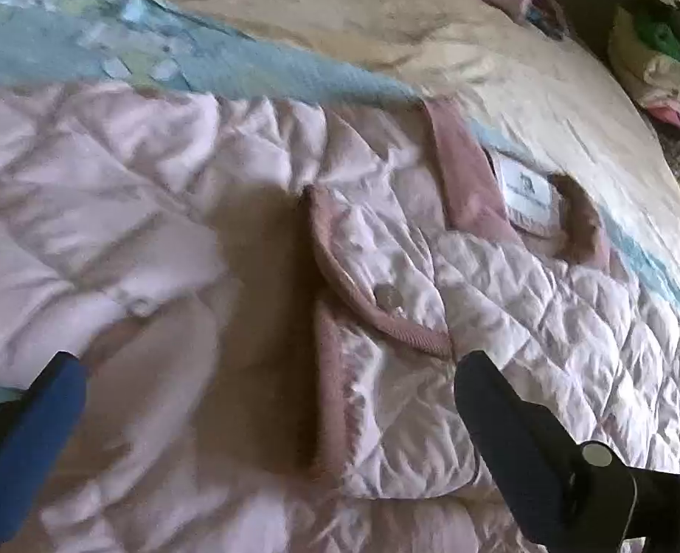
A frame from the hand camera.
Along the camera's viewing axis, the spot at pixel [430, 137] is 32 centimetres out.
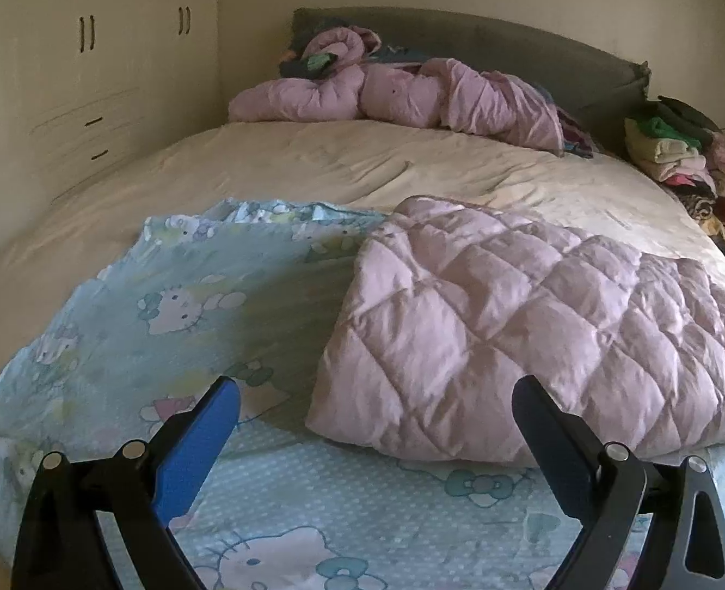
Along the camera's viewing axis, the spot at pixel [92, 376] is 25 centimetres out.
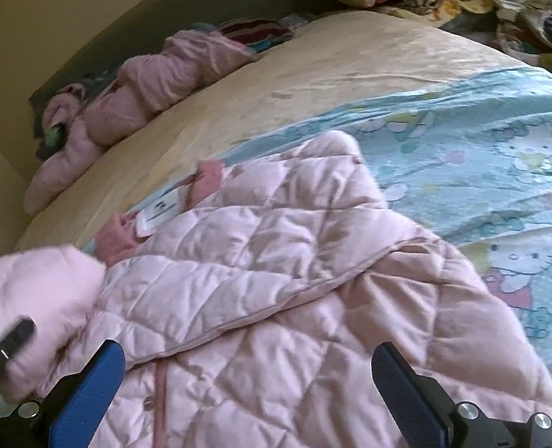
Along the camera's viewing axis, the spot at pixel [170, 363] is 24 centimetres out.
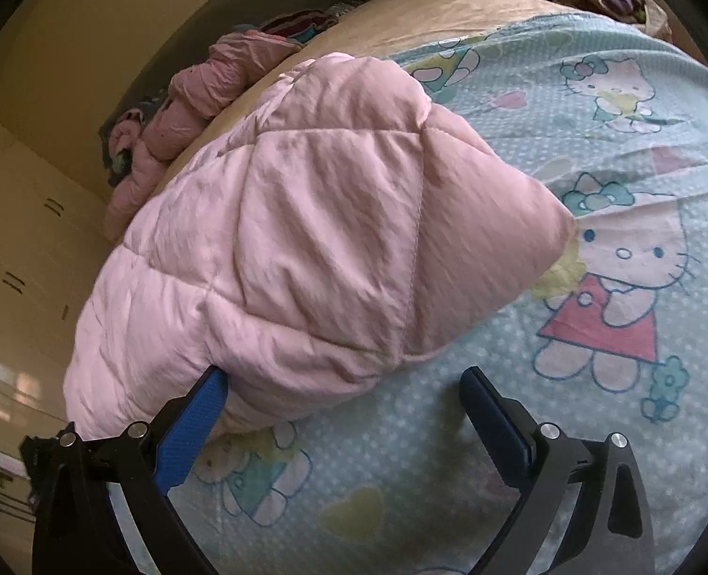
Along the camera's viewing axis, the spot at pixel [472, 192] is 7 centimetres out.
